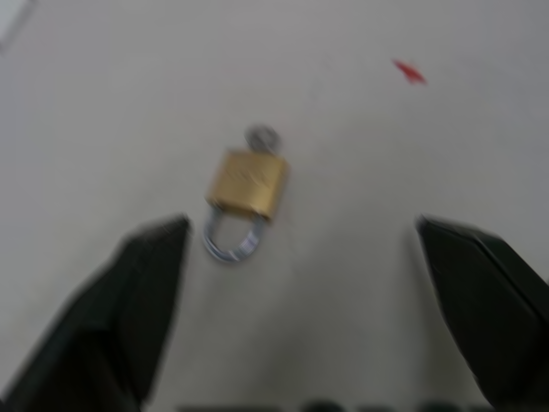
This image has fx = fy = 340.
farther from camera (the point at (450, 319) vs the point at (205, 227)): point at (205, 227)
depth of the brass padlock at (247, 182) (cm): 12
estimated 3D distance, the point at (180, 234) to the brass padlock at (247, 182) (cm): 3
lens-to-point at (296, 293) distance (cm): 10
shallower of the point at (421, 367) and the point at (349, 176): point at (421, 367)
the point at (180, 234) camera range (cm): 10
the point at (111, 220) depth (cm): 12
